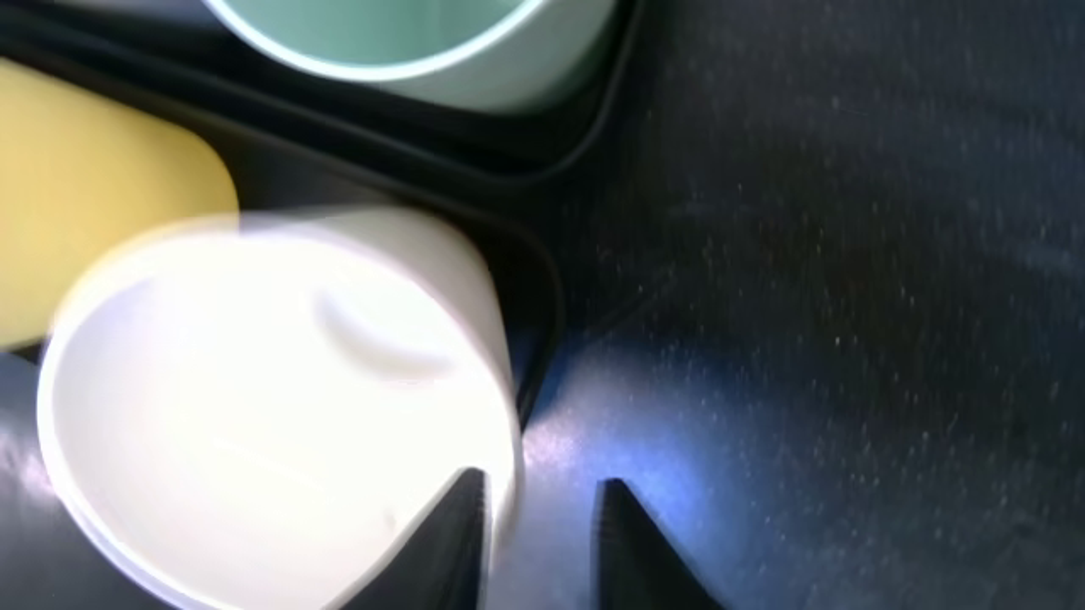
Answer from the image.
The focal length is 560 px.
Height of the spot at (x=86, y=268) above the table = 5.3 centimeters
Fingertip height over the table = 6.3 centimeters
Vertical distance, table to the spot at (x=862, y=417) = 0.0 centimeters
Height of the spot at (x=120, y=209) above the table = 4.5 centimeters
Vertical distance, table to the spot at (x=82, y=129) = 4.8 centimeters
